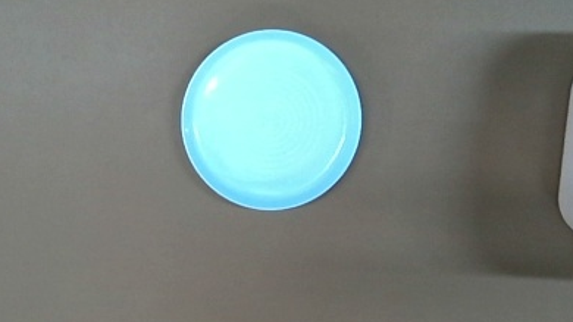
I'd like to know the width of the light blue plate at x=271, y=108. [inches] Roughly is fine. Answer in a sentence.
Width-wise, the light blue plate at x=271, y=108 comes in at 7 inches.
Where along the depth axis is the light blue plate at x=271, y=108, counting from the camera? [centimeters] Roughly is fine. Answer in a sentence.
The light blue plate at x=271, y=108 is at a depth of 60 centimeters.
